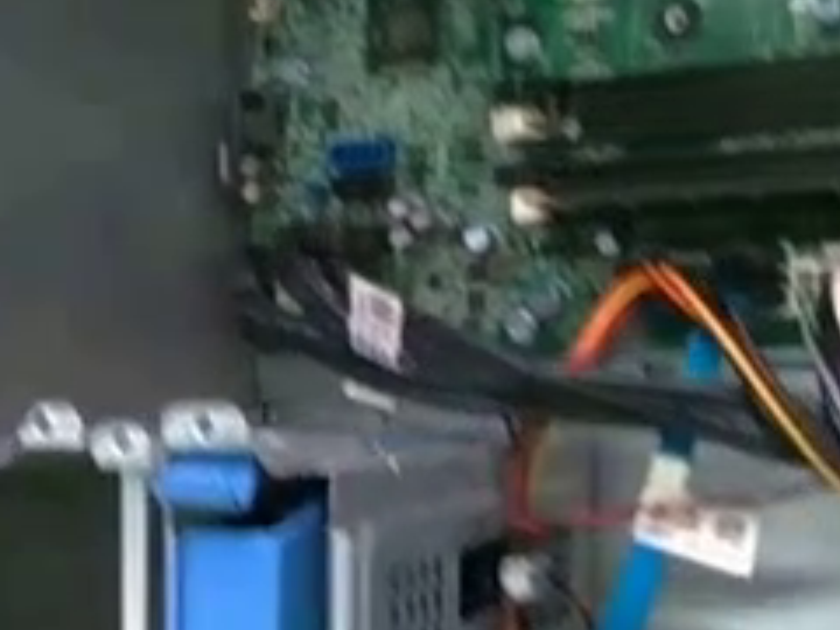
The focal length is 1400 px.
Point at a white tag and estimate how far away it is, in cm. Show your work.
Position in the image: (698, 533)
Endpoints: (636, 524), (756, 546)
Apparent span = sqrt((756 - 636)**2 + (546 - 524)**2) = 122 px
True span ~ 2.5 cm
Depth = focal length * true span / apparent span = 1400 * 2.5 / 122 = 28.7 cm
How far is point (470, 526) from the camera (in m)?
0.288
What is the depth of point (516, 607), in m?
0.300
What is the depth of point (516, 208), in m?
0.333
